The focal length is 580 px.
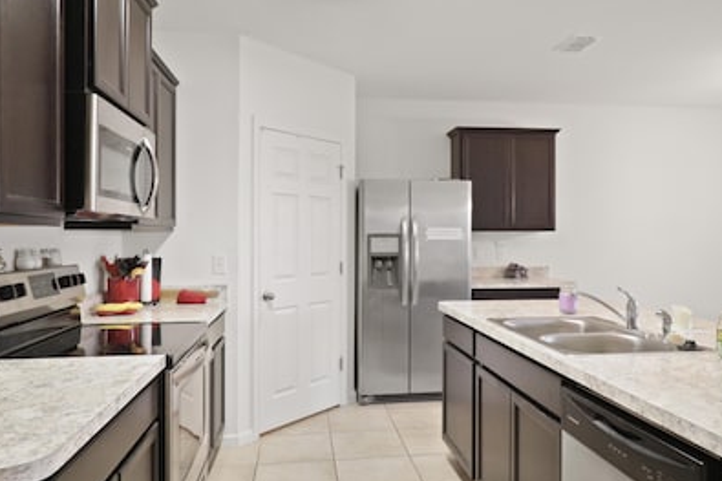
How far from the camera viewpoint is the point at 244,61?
3721 mm

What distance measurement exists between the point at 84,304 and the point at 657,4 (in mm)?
3420

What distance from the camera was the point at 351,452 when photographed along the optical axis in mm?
3436

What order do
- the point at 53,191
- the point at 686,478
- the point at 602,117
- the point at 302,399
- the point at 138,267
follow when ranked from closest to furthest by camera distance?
the point at 686,478 < the point at 53,191 < the point at 138,267 < the point at 302,399 < the point at 602,117

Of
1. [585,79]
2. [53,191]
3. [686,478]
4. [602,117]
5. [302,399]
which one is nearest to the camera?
[686,478]

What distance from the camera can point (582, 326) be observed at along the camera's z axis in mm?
2557

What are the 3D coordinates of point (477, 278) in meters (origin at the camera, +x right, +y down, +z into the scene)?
(1.07, 0.36, 5.31)

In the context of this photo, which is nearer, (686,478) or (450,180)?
(686,478)

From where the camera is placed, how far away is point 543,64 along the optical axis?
14.5 ft

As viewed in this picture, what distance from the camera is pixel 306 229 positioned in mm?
4115

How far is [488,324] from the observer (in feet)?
8.25

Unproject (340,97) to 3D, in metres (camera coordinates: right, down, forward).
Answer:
(-0.15, -1.08, 4.49)

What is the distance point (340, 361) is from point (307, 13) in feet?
8.07

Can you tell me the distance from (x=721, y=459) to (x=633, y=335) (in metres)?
1.17

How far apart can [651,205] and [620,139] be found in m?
0.72

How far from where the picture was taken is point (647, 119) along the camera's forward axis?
18.9 ft

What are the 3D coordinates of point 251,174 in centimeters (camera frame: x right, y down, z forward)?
(-69, -41, 372)

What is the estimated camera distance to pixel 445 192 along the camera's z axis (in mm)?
4614

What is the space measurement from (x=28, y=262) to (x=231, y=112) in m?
1.64

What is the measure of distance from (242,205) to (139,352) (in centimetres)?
186

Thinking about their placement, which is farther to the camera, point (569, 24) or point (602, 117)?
point (602, 117)

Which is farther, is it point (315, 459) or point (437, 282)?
point (437, 282)

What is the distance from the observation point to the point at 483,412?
2.58 meters
